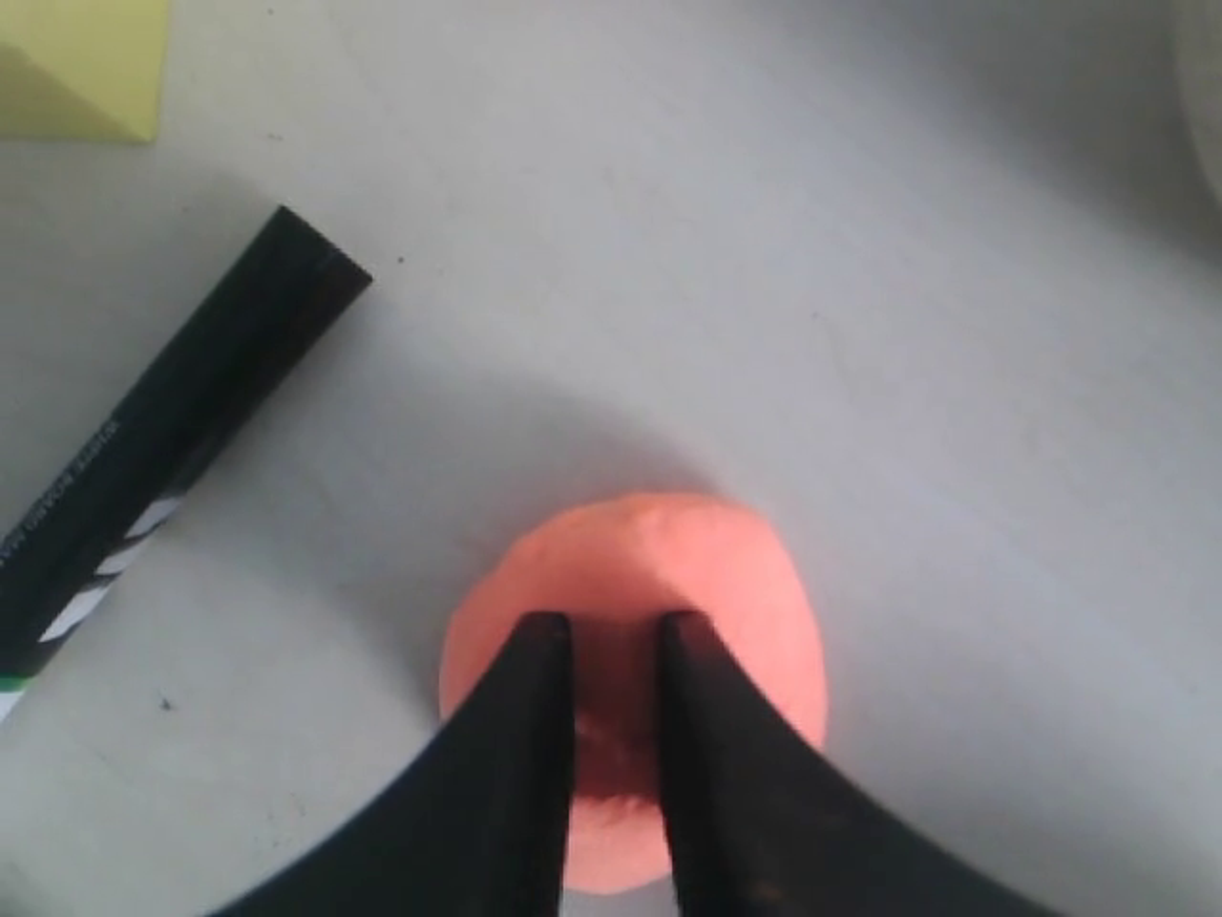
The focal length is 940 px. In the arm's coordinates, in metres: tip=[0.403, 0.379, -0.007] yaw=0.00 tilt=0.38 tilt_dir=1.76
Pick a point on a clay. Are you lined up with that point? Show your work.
Clay: at (625, 562)
Going straight down, the gripper lands at: (620, 685)
Error right in the image ≈ 0.001 m
Error up in the image ≈ 0.016 m
Image right, in the arm's axes = (cos(yaw), sin(yaw)) = (cos(0.00), sin(0.00)) = (1.000, 0.000)
Image up, in the arm's axes = (-sin(yaw), cos(yaw)) = (0.000, 1.000)
Move = error right × image right + error up × image up = 0.001 × (1.000, 0.000) + 0.016 × (0.000, 1.000) = (0.001, 0.016) m
New position = tip + move = (0.403, 0.379) + (0.001, 0.016) = (0.404, 0.395) m
Length of the move = √(0.001² + 0.016²) = 0.016 m
Lined up (within 0.02 m)? 0.016 < 0.02, so yes
